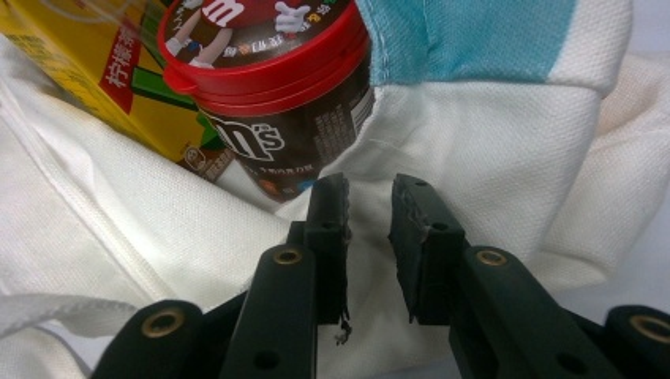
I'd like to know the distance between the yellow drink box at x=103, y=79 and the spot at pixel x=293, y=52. roughly 0.071 meters
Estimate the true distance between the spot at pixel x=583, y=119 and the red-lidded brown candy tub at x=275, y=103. roughly 0.078 meters
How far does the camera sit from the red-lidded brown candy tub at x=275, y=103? roughly 0.082 meters
